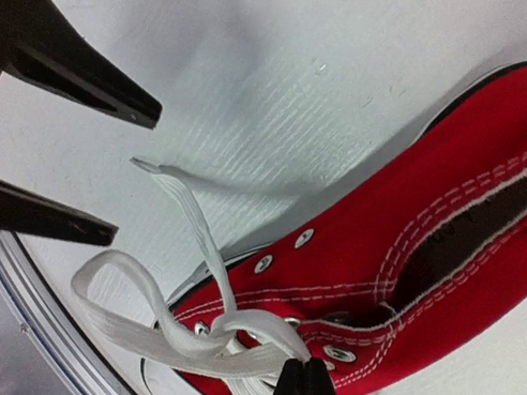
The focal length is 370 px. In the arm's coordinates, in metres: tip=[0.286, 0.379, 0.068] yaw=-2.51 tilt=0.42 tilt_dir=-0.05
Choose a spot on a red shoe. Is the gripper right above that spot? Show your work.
Red shoe: pixel (424, 256)
Where the gripper would land: (320, 356)
Gap right in the image: about 0.026 m
Gap up in the image: about 0.033 m
Image right, in the arm's axes = (cos(yaw), sin(yaw)) = (cos(-2.51), sin(-2.51)) = (-0.807, -0.590)
Image up, in the arm's axes = (-sin(yaw), cos(yaw)) = (0.590, -0.807)
Move = gap right * image right + gap up * image up = 0.026 * (-0.807, -0.590) + 0.033 * (0.590, -0.807) = (-0.002, -0.042) m
New position = tip + move = (0.286, 0.379) + (-0.002, -0.042) = (0.284, 0.337) m
Length of the move = sqrt((-0.002)^2 + (-0.042)^2) = 0.042 m
Lined up (within 0.02 m)? 0.042 >= 0.02, so no
